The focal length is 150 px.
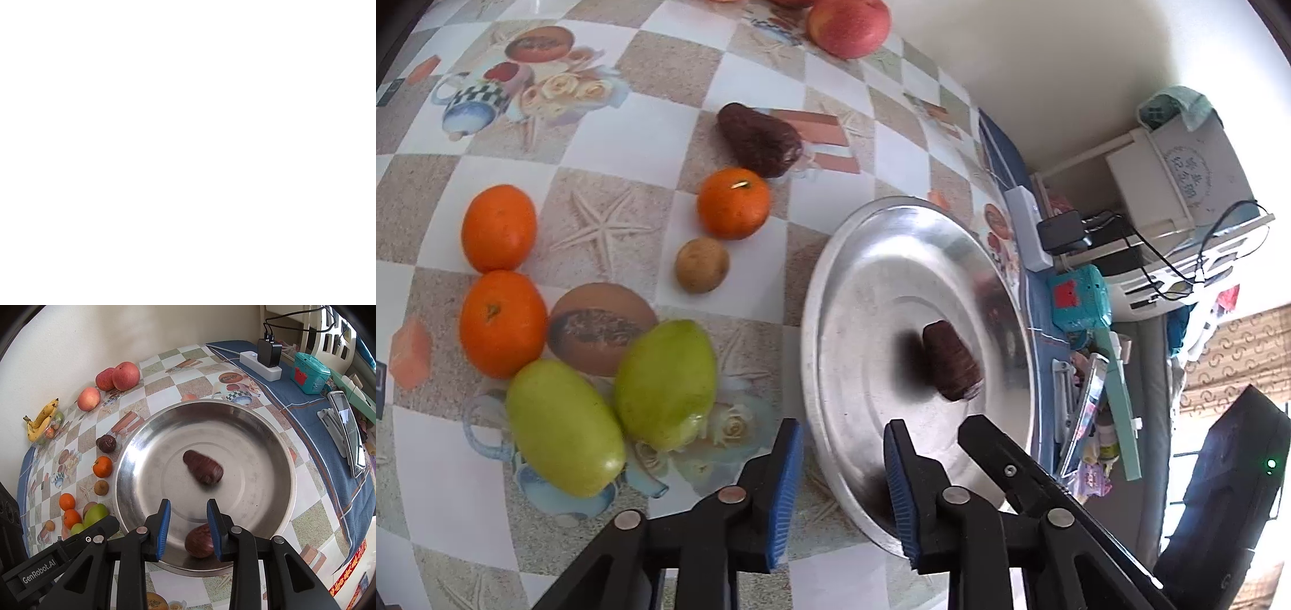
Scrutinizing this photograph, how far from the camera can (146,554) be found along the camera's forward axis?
0.208 feet

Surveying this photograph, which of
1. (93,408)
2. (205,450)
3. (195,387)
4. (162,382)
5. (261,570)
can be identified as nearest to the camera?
(261,570)

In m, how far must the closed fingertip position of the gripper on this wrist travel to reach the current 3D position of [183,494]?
0.057

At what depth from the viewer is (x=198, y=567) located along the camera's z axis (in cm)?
12.2

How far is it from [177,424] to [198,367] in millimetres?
195

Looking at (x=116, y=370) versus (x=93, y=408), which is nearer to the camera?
(x=116, y=370)

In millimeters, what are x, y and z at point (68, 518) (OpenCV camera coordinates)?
(-199, 87, 170)

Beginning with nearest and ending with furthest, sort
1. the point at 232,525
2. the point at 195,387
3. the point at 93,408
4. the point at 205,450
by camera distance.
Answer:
the point at 232,525 < the point at 205,450 < the point at 195,387 < the point at 93,408

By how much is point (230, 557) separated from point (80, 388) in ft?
2.012

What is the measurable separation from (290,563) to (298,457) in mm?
176

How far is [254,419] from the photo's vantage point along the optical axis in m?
0.176

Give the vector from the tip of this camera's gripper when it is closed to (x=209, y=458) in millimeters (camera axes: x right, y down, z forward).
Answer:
(26, -46, 48)

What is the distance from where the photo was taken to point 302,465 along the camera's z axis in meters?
0.162

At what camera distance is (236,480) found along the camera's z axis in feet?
0.587

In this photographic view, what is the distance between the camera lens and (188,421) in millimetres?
217

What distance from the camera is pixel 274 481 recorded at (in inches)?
6.23

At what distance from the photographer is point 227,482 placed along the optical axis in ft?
0.591

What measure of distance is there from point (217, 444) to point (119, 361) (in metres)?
0.445

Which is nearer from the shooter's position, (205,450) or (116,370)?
(205,450)

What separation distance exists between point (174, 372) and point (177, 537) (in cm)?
35.5

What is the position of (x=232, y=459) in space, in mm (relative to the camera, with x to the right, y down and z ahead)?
(62, -9, 191)

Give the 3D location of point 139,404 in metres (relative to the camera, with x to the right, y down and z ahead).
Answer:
(-0.095, -0.126, 0.262)

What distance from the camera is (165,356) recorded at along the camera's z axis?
34.5 centimetres

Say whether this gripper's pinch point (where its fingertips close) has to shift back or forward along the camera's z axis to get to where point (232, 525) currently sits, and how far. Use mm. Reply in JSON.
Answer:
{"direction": "back", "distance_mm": 46}

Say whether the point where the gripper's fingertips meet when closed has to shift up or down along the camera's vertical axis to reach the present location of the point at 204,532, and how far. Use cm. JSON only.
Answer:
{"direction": "down", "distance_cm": 3.2}

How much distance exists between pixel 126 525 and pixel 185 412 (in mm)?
178

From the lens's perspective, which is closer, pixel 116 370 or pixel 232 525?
pixel 232 525
